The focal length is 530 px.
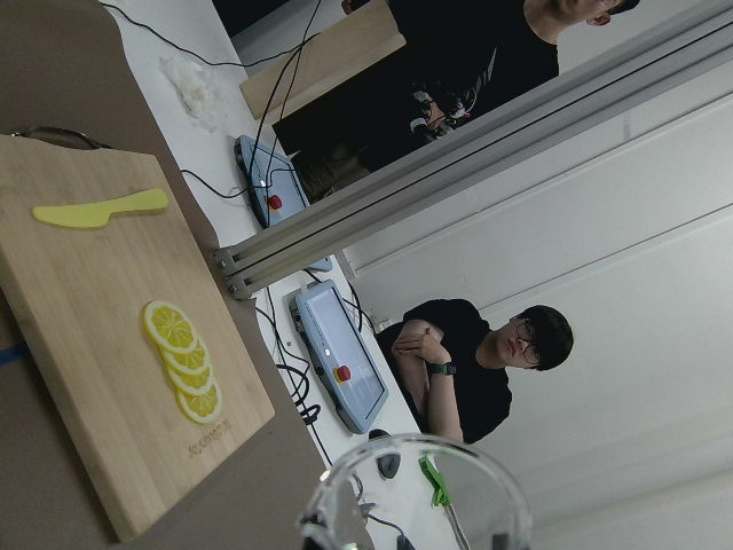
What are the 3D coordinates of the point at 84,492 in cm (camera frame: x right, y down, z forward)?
(-20.3, 15.7, 37.7)

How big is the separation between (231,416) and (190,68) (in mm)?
741

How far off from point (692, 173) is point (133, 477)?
2442mm

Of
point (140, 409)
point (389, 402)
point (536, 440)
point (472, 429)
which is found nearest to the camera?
point (140, 409)

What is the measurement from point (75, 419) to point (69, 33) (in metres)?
0.44

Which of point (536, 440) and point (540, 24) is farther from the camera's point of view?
point (536, 440)

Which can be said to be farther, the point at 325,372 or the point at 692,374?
the point at 692,374

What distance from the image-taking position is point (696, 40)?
48.7 cm

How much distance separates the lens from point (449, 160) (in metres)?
0.56

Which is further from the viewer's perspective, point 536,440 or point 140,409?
point 536,440

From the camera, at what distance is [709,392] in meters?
2.35

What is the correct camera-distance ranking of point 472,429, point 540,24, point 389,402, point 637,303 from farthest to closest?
point 637,303, point 472,429, point 540,24, point 389,402

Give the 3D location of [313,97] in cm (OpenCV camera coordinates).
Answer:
(-13.4, -43.0, 130.0)

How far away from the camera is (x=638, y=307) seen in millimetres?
2354

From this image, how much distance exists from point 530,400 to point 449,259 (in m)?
0.78

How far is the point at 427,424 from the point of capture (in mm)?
1522

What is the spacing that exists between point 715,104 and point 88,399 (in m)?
2.50

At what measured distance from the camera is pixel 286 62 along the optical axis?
120.6 centimetres

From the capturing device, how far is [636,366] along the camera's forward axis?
2.40 meters

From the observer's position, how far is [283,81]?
1.23m

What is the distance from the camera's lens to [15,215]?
40.2cm

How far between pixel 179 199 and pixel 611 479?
2275 millimetres

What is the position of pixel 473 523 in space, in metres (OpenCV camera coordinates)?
(0.032, 0.076, 0.161)
